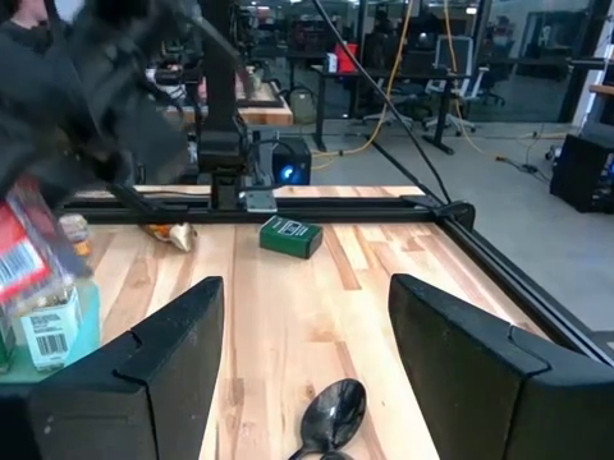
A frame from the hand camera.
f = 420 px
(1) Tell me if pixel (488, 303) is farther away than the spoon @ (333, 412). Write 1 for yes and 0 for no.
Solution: 1
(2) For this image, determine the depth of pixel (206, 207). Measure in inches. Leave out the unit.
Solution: 28.5
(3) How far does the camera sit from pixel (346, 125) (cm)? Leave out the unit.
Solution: 496.3
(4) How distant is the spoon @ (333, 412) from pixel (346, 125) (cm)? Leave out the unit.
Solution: 483.6
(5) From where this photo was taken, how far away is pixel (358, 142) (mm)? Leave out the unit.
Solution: 4504
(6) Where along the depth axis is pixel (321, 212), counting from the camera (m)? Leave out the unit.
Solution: 0.740
